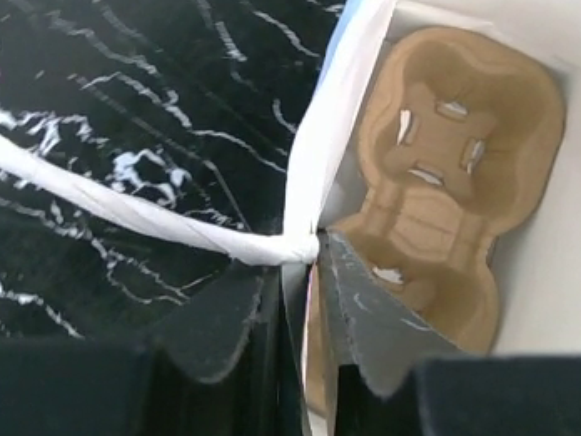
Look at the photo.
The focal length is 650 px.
The point at (206, 274) and the point at (371, 321): which of them is farther from the lens?
Options: the point at (371, 321) | the point at (206, 274)
the point at (206, 274)
Is it the case that the point at (74, 233) is closer to the camera than the point at (491, 19)?
Options: Yes | No
No
Find the depth of the point at (107, 20).
Options: 18 cm | 78 cm | 37 cm
37 cm
distance camera the point at (181, 25)
Options: 126 cm | 69 cm | 38 cm | 229 cm
38 cm
Calculate the distance from the point at (181, 25) to the point at (107, 20).
Options: 4 cm | 8 cm
4 cm
